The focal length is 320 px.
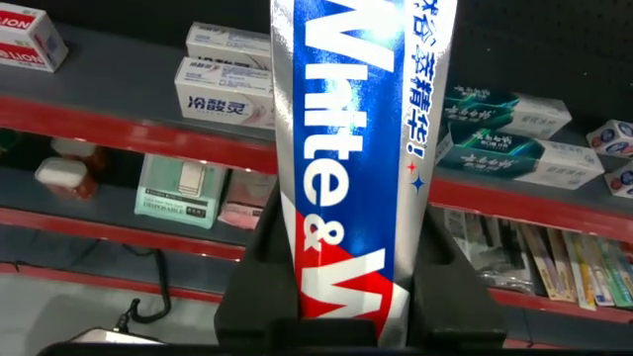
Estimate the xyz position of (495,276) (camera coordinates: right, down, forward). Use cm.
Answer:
(45.4, 23.5, 79.9)

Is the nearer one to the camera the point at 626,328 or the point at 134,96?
the point at 134,96

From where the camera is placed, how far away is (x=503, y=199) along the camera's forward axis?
43.4cm

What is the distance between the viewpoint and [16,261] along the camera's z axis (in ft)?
3.285

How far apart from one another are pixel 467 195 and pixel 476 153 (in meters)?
0.060

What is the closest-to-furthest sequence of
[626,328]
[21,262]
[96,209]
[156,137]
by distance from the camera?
[156,137]
[96,209]
[21,262]
[626,328]

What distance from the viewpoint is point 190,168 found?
28.74 inches

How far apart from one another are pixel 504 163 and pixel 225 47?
382 millimetres

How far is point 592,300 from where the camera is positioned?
2.674 feet

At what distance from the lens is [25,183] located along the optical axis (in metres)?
0.743

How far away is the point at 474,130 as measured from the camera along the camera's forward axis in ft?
1.345

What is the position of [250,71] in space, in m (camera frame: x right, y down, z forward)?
(-0.073, -0.129, 0.375)

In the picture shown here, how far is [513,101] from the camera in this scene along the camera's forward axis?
457 millimetres

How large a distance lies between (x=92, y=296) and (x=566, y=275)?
142.6 cm

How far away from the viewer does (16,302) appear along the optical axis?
1.044 meters

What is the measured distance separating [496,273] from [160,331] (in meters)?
1.026

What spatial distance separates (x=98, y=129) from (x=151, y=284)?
0.797m

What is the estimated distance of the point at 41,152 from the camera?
77.8 cm

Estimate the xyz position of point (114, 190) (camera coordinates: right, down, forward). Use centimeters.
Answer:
(-47.1, 1.9, 76.5)

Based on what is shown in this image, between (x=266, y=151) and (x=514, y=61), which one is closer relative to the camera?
(x=266, y=151)

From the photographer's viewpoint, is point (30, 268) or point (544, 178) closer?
point (544, 178)

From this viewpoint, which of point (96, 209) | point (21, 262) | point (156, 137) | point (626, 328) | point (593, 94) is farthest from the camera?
point (626, 328)

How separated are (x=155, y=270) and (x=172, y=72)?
818mm
